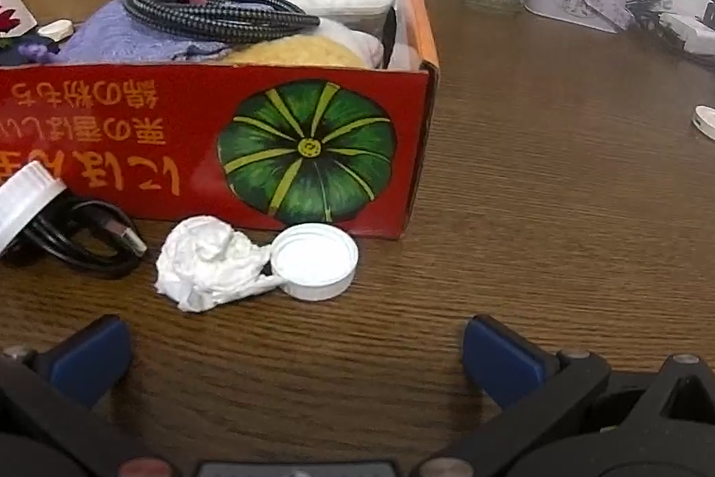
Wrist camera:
For someone facing the lens head-on, which arm, right or left, would have to reach across their body to touch the white tissue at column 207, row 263? Answer in JSON. -> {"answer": "left"}
Nudging the white tissue so it sits further from the image's vertical centre line means moving it which way, right or left? Answer in JSON. -> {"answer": "left"}
